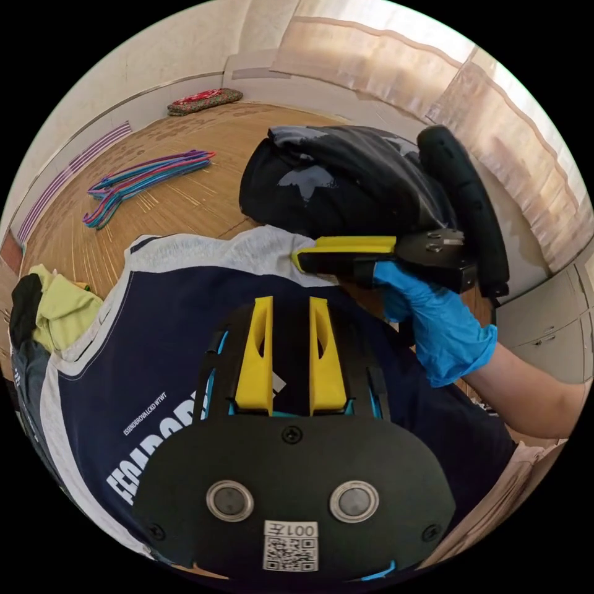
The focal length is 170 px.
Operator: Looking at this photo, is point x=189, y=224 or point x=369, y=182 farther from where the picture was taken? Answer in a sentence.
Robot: Between point x=369, y=182 and point x=189, y=224, the one that lies farther from the camera is point x=189, y=224.
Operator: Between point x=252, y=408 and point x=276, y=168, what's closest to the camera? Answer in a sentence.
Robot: Measured from the camera, the closer of point x=252, y=408 and point x=276, y=168 is point x=252, y=408.
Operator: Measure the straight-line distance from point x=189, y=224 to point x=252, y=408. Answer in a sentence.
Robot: The distance separating point x=189, y=224 and point x=252, y=408 is roughly 32.8 centimetres.
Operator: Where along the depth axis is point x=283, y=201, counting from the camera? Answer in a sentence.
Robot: The camera sees point x=283, y=201 at a depth of 21.2 centimetres.
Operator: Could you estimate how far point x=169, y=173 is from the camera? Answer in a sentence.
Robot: Judging by eye, point x=169, y=173 is 29.8 centimetres from the camera.
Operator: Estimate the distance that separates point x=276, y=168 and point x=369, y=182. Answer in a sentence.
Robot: The segment joining point x=276, y=168 and point x=369, y=182 has a length of 12.7 centimetres.
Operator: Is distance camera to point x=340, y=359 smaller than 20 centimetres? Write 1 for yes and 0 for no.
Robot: 1
